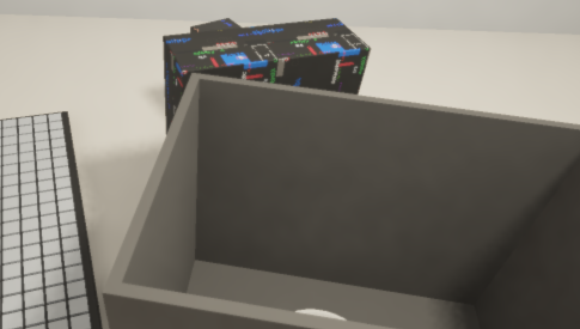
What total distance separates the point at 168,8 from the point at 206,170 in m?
0.591

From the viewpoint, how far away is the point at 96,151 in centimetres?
60.6

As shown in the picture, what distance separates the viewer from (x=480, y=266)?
473 millimetres

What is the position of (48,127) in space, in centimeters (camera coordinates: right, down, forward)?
(-31.8, -4.9, 60.7)

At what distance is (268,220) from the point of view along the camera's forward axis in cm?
45.2

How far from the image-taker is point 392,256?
0.473m

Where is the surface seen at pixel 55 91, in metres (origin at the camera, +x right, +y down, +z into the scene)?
(-0.351, -0.110, 0.693)

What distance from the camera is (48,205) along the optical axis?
1.650ft

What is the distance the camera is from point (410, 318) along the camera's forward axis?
0.487m

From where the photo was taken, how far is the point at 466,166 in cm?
39.9

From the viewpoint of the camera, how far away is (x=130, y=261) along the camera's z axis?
0.227m

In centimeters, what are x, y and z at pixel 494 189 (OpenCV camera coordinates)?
(16.1, 2.1, 41.3)

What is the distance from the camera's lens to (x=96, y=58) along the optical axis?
779 mm
